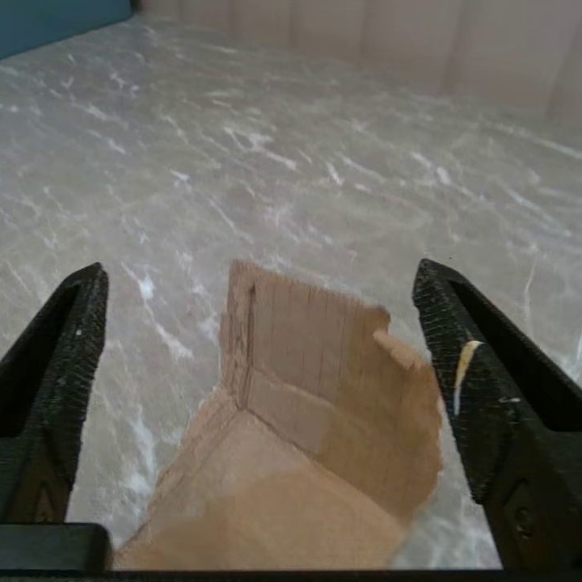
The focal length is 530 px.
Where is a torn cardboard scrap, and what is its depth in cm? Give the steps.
Pixel: (297, 483)
Edges: (195, 416), (421, 505)
Apparent size = √((421 - 195)² + (505 - 416)²) = 243 px
Actual size ≈ 7.9 cm
Distance from the camera = focal length · actual size / apparent size = 530 · 7.9 / 243 = 17.2 cm
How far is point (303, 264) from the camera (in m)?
0.251
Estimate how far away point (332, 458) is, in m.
0.169
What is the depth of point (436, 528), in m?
0.158
